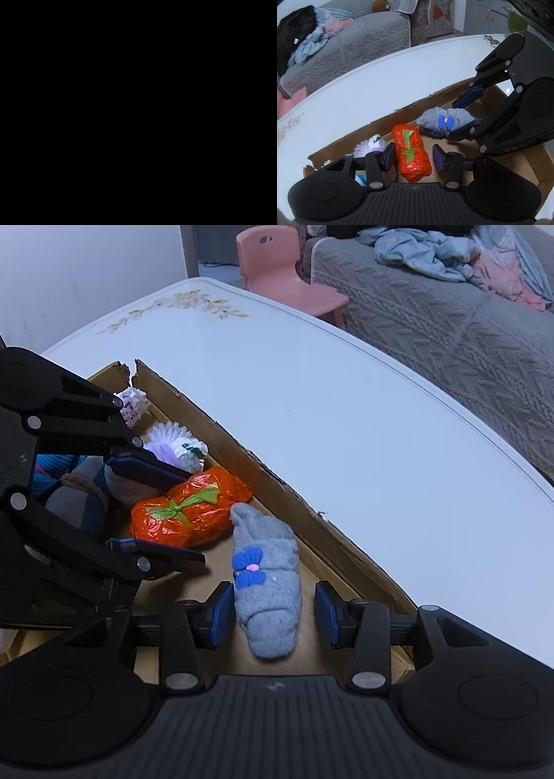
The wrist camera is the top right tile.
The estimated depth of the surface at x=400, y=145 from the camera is 13 centimetres.
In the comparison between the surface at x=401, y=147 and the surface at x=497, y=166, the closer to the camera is the surface at x=497, y=166.
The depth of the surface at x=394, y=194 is 5 centimetres.
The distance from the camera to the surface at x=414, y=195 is 5 centimetres.
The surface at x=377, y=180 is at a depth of 6 centimetres.
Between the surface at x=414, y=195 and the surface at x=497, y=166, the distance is 7 centimetres.
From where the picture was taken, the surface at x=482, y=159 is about 8 centimetres away.
